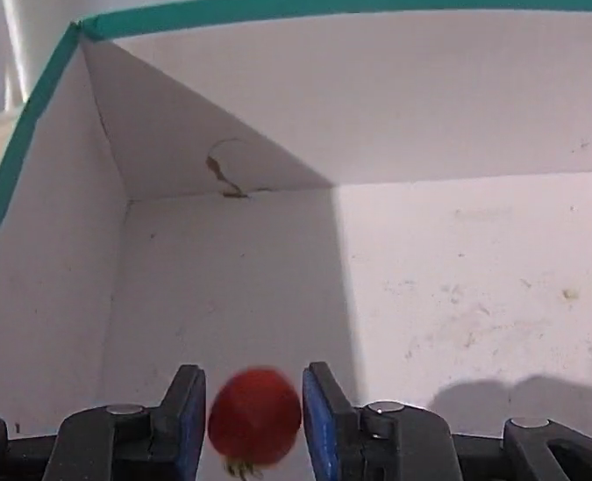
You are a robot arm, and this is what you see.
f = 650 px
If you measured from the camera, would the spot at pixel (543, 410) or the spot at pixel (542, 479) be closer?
The spot at pixel (542, 479)
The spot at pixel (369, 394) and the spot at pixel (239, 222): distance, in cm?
11.0 cm
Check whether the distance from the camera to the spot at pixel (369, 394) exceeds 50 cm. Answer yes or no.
No
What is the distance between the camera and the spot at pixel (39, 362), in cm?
20.6 cm
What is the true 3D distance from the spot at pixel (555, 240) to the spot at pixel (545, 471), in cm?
23.6 cm
